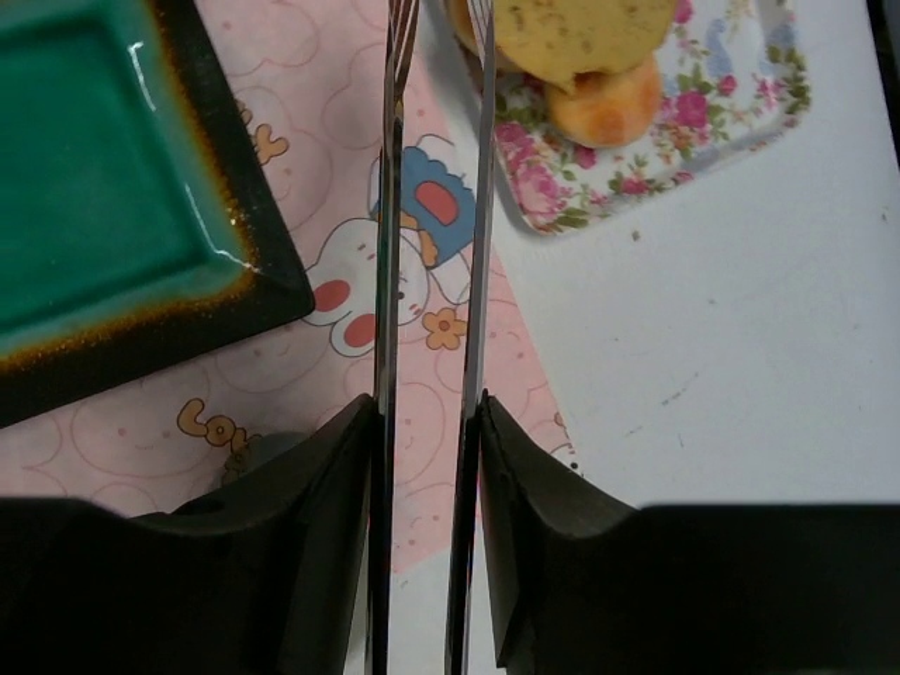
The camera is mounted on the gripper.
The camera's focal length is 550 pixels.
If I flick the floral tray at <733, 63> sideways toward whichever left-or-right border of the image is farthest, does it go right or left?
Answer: Left.
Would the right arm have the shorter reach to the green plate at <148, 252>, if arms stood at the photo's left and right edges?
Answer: No.
